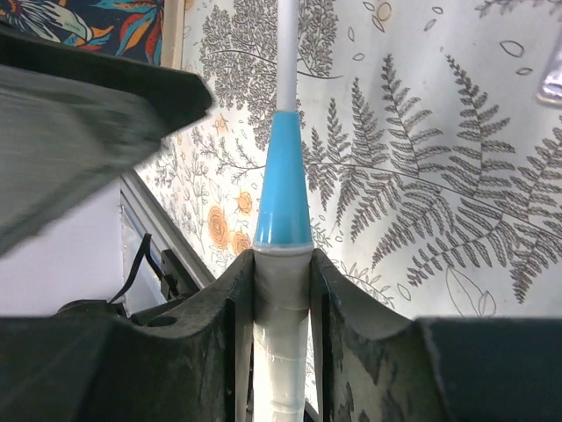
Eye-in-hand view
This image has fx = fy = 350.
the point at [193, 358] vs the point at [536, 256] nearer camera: the point at [193, 358]
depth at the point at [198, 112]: 126 mm
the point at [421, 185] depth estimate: 151 mm
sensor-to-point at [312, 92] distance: 194 mm
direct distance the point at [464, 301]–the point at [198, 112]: 132 mm
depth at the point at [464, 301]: 144 mm
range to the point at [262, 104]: 232 mm
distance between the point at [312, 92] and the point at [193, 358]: 173 mm
